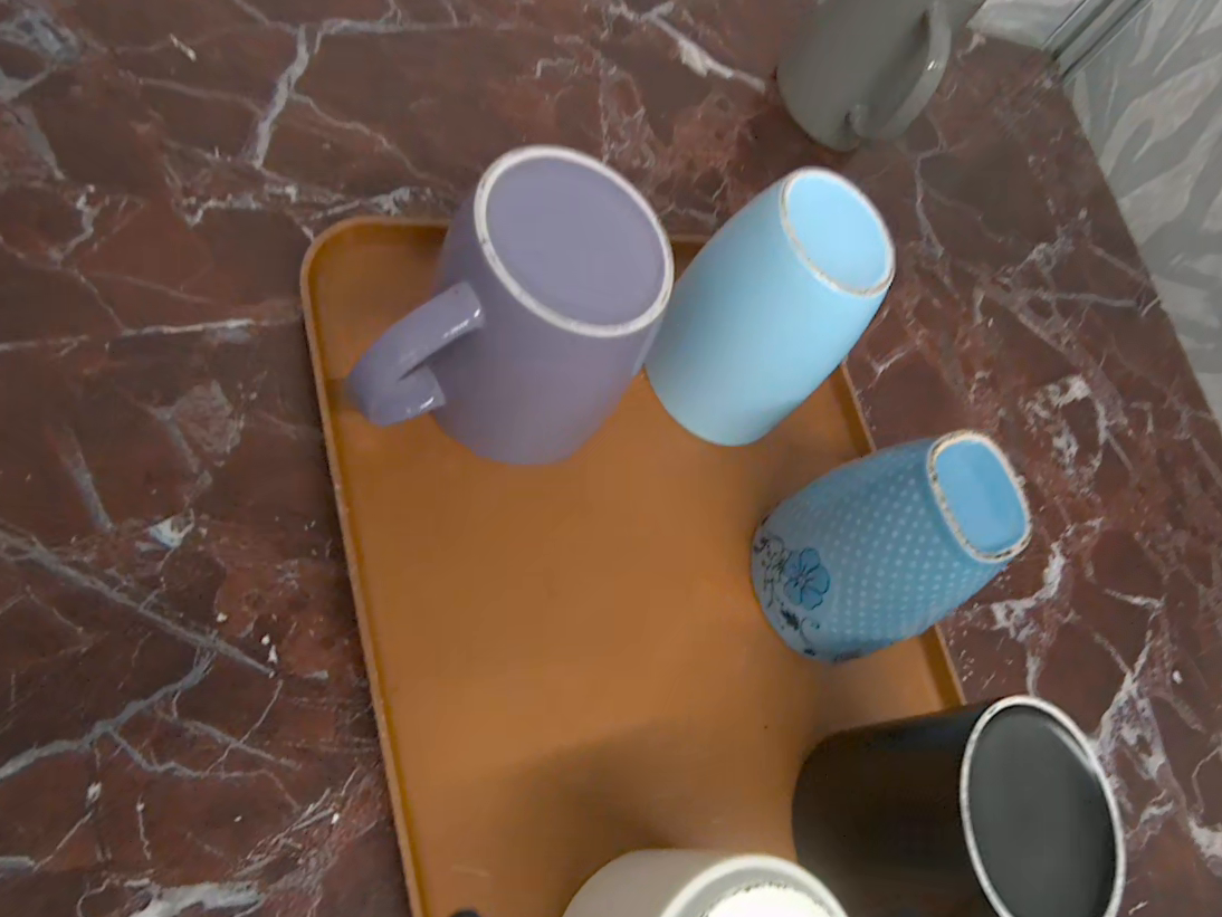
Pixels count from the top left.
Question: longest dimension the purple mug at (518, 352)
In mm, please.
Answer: approximately 115 mm

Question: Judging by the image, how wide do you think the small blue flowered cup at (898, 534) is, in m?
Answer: approximately 0.071 m

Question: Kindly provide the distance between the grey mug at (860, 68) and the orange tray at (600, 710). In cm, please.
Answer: approximately 38.5 cm

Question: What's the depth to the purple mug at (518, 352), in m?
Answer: approximately 0.259 m

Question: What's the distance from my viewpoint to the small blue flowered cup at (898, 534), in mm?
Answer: approximately 292 mm

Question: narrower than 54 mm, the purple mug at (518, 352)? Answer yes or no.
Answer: no

